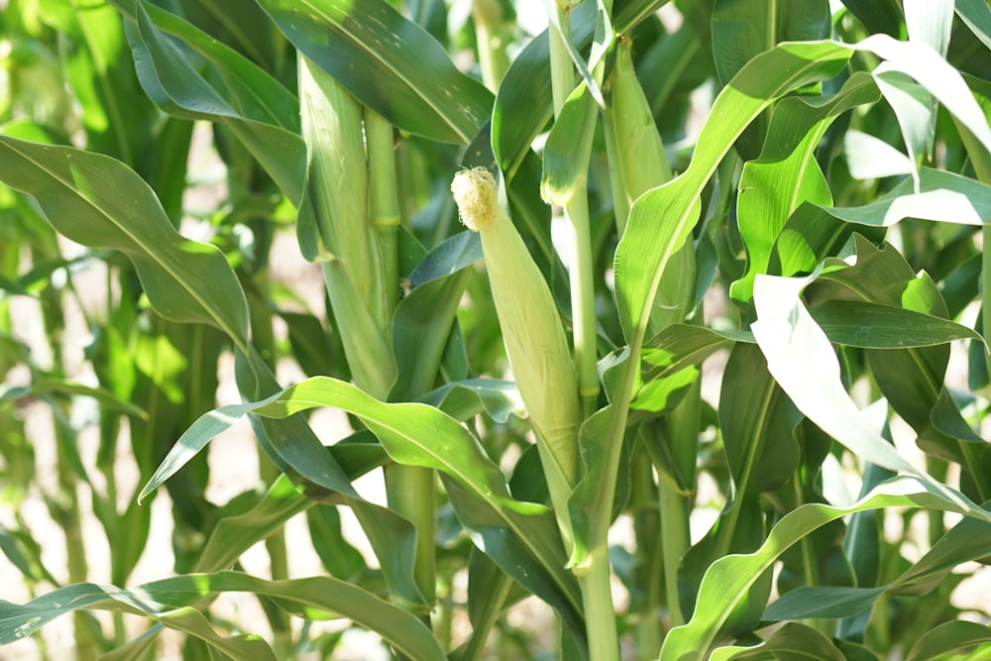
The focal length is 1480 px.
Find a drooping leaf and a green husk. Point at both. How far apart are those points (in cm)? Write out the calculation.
Drooping leaf: at (886, 325), depth ≈ 108.1 cm
Green husk: at (528, 334), depth ≈ 108.2 cm
Difference across the image ≈ 26.2 cm
Depth difference = 108.2 − 108.1 = 0.1 cm
Straight-line distance = √(difference across the image² + depth difference²) = √(26.2² + 0.1²) = 26.2 cm
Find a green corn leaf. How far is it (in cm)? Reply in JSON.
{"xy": [406, 448], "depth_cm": 113.5}
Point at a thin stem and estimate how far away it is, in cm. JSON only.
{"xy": [387, 223], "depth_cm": 126.5}
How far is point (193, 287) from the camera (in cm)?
120.2
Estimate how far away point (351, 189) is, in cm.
123.0
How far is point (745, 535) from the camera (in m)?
1.276
